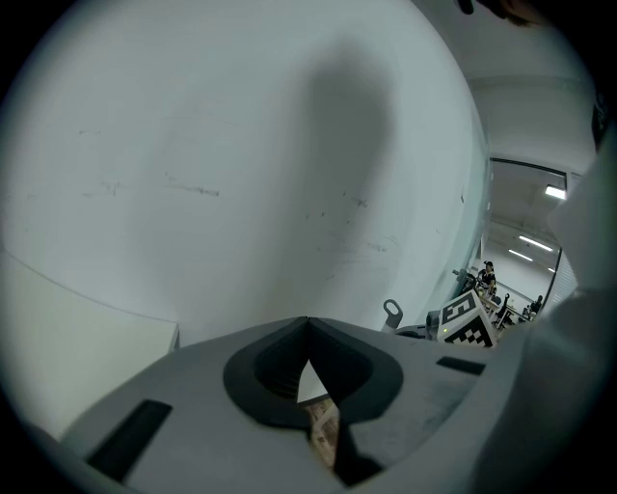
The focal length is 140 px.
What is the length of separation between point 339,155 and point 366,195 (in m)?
0.102

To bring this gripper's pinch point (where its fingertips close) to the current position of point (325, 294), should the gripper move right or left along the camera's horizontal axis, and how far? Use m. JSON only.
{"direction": "right", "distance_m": 0.031}

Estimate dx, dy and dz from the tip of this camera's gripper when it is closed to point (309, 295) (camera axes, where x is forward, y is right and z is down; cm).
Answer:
(20.6, -0.6, 5.6)

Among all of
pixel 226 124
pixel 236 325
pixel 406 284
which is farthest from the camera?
pixel 406 284

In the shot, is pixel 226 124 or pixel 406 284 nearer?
pixel 226 124

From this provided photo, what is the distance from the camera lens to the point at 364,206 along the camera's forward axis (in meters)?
0.297

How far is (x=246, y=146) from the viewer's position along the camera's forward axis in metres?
0.178

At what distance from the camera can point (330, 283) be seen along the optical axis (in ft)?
1.076

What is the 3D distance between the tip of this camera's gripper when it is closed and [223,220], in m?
0.189

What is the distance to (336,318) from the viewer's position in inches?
15.23

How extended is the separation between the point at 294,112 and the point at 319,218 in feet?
0.612

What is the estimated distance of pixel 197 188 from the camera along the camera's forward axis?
170 mm

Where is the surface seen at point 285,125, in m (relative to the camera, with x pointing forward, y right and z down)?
(0.187, -0.036, -0.189)

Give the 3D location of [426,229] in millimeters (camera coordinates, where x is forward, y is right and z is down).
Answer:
(452, 435, -66)

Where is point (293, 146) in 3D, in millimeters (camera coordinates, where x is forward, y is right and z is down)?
(203, -24, -160)

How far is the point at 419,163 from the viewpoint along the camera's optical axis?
0.333 meters

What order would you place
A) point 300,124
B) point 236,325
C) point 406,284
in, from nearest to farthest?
point 300,124
point 236,325
point 406,284

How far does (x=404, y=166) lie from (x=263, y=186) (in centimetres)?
35.3

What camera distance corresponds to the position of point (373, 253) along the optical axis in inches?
14.04

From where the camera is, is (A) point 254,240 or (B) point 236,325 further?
(B) point 236,325

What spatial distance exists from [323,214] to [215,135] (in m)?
0.216

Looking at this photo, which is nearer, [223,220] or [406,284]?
[223,220]

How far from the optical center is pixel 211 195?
182 mm

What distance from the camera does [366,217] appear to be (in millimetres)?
309

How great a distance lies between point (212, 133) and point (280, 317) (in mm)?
361

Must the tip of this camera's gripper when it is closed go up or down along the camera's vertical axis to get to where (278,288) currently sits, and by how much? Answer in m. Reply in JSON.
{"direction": "down", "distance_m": 0.027}

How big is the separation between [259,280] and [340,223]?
0.191 metres
